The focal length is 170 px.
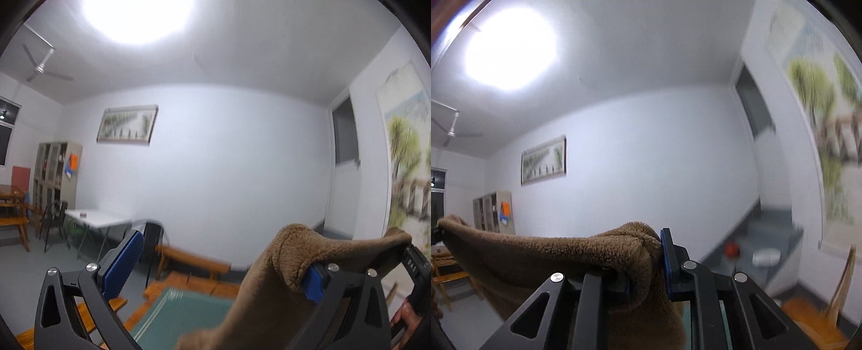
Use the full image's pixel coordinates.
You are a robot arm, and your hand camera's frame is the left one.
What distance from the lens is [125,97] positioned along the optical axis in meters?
2.481

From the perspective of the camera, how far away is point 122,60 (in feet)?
5.458

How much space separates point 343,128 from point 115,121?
12.656 feet

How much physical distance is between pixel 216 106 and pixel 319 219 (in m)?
2.380

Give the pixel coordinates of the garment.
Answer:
(272, 294)

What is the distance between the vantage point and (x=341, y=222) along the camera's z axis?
177.4 centimetres

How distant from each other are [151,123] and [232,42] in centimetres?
171.1

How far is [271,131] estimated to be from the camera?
2.278m

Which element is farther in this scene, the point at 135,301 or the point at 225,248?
the point at 225,248

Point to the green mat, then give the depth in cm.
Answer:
(175, 309), 56.4 cm

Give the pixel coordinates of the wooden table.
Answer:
[154,289]

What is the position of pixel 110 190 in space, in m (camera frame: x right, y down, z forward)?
(-1.715, 0.112, 2.396)

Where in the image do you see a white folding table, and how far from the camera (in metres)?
(100, 218), 1.893 metres

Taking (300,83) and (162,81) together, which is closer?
(300,83)

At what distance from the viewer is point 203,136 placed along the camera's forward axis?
2.329 meters

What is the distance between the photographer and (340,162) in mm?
2019

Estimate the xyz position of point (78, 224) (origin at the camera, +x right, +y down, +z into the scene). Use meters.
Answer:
(-2.512, 0.761, 2.286)

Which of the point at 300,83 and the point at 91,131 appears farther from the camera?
the point at 91,131

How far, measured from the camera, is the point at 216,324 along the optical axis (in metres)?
0.496

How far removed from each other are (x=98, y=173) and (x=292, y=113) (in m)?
3.436

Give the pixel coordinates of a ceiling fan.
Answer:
(40, 69)

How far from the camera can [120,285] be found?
69 millimetres

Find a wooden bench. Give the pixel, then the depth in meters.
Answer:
(194, 260), 1.861 meters
